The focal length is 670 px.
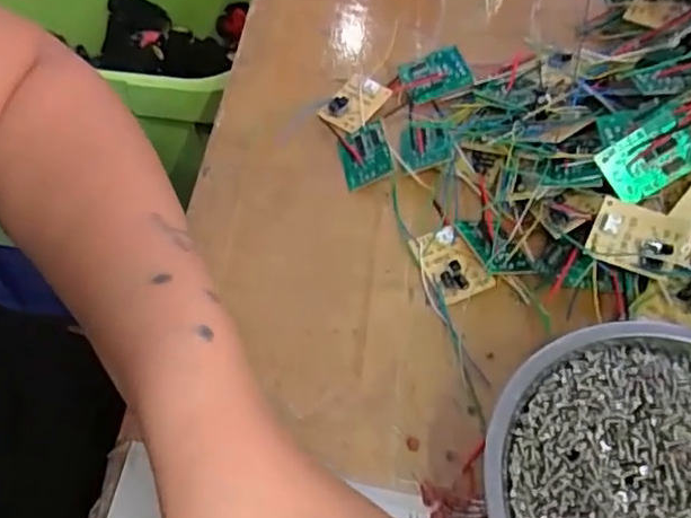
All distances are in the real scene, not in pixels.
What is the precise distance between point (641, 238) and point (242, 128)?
0.224m

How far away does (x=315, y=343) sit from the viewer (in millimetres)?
326

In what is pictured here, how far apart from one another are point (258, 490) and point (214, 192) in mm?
231

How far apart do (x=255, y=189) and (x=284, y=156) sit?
0.031 m

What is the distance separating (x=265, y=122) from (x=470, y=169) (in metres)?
0.126

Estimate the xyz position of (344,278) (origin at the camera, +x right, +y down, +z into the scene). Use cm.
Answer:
(-0.2, 1.0, 34.9)

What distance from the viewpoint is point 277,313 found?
1.103 ft

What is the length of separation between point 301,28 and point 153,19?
51.7cm

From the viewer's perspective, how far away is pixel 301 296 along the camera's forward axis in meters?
0.343

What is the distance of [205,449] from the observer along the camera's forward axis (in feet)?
0.588

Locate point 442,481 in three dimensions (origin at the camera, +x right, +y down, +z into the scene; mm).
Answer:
(40, 94, 293)

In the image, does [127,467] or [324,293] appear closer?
[127,467]

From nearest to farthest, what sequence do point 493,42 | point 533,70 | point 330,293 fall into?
point 330,293 < point 533,70 < point 493,42

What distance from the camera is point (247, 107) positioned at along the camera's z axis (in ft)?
1.349

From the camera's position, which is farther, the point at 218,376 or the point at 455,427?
the point at 455,427

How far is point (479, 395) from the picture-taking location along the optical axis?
12.45 inches

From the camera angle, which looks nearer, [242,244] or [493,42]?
[242,244]

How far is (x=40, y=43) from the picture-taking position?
0.283 m

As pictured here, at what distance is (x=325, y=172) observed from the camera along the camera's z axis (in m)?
0.387

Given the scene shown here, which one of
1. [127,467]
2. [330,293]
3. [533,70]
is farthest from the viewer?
[533,70]

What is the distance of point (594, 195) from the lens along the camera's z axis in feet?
1.117

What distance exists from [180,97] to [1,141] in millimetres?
282

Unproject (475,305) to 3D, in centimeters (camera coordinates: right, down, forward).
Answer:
(6.3, 2.3, 34.2)
